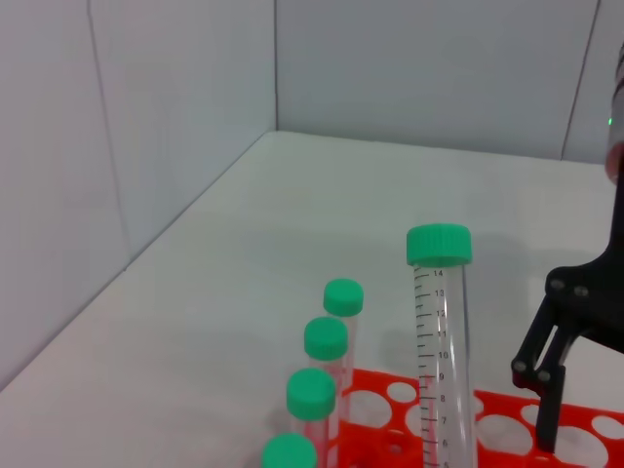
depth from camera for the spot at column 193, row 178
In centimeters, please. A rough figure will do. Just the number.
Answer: 61
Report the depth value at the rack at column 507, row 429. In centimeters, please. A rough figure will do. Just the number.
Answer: 33
